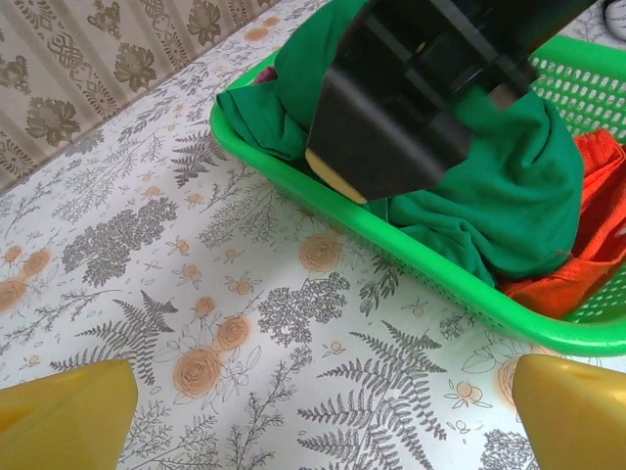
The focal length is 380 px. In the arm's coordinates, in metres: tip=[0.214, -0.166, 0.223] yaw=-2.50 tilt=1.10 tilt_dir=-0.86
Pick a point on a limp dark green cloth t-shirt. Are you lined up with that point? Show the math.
Limp dark green cloth t-shirt: at (501, 215)
Spot straight below the gripper: (371, 467)
Error right in the image ≈ 0.104 m
Error up in the image ≈ 0.131 m
Image right, in the arm's axes = (cos(yaw), sin(yaw)) = (cos(-2.50), sin(-2.50)) = (-0.801, -0.598)
Image up, in the arm's axes = (-sin(yaw), cos(yaw)) = (0.598, -0.801)
Move = error right * image right + error up * image up = 0.104 * (-0.801, -0.598) + 0.131 * (0.598, -0.801) = (-0.005, -0.167) m
Goal = tip + move = (0.214, -0.166) + (-0.005, -0.167) = (0.209, -0.333) m
Length of the move = sqrt((-0.005)^2 + (-0.167)^2) = 0.167 m
Lined up (within 0.02 m)? 0.167 >= 0.02, so no
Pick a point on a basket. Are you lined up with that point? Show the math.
Basket: at (583, 73)
Spot straight below the gripper: (371, 467)
Error right in the image ≈ 0.213 m
Error up in the image ≈ 0.273 m
Image right, in the arm's axes = (cos(yaw), sin(yaw)) = (cos(-2.50), sin(-2.50)) = (-0.801, -0.598)
Image up, in the arm's axes = (-sin(yaw), cos(yaw)) = (0.598, -0.801)
Move = error right * image right + error up * image up = 0.213 * (-0.801, -0.598) + 0.273 * (0.598, -0.801) = (-0.007, -0.346) m
Goal = tip + move = (0.214, -0.166) + (-0.007, -0.346) = (0.207, -0.512) m
Length of the move = sqrt((-0.007)^2 + (-0.346)^2) = 0.346 m
Lined up (within 0.02 m)? 0.346 >= 0.02, so no
